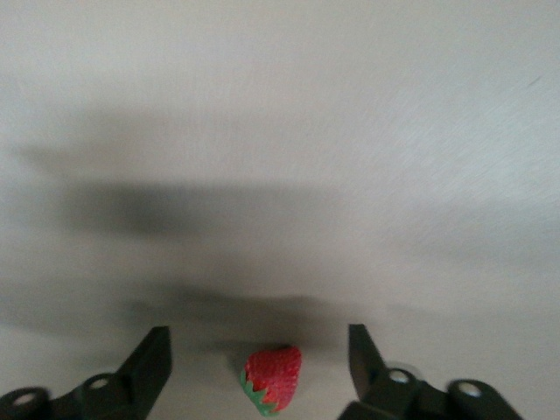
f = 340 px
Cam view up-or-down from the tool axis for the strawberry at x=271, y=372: down
